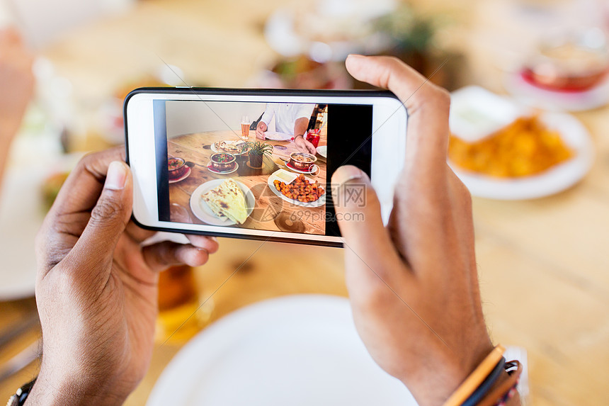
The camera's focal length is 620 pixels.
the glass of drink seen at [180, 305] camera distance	0.843 m
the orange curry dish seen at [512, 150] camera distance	1.060 m
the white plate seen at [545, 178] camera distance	1.011 m
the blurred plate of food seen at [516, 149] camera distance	1.057 m
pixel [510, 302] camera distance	0.850 m
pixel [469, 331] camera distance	0.610 m
